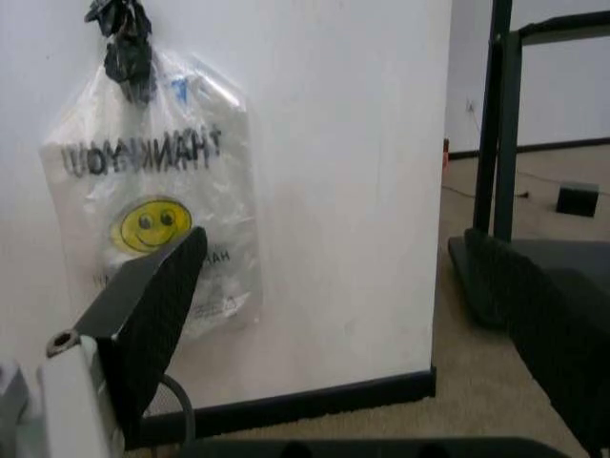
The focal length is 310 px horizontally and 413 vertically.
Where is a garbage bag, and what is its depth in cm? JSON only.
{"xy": [157, 211], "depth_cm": 48.5}
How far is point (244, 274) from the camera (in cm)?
55.6
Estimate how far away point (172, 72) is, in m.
0.47
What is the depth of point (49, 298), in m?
0.53
